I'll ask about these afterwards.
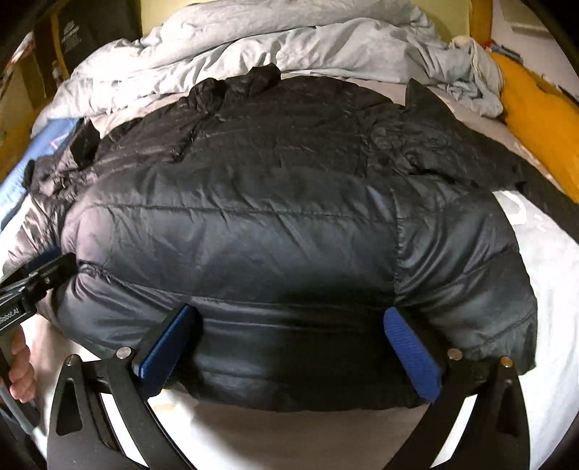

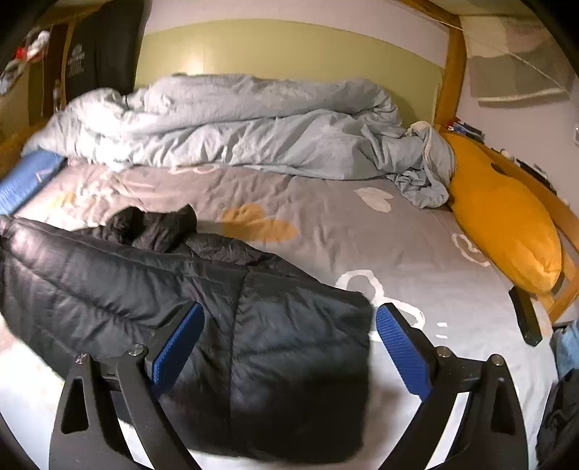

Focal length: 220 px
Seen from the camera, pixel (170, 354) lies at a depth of 7 cm.
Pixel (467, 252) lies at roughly 40 cm from the camera.
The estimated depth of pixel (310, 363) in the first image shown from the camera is 10 cm.
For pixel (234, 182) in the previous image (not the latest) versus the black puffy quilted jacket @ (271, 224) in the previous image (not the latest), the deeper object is pixel (234, 182) in the previous image (not the latest).
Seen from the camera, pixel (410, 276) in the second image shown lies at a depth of 32 cm.
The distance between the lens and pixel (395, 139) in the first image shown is 19 cm.
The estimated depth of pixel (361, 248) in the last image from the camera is 37 cm.
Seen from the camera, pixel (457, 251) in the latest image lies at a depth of 40 cm.
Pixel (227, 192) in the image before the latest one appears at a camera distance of 15 cm.
